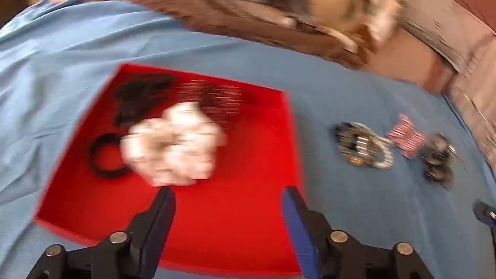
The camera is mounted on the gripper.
<question>Which image direction, right or left, takes a centred tool away from the white scrunchie?
[A] left [B] right</question>
<answer>[B] right</answer>
<question>To turn away from the white scrunchie, should the wrist camera pan right or left?
[A] right [B] left</question>
<answer>[A] right</answer>
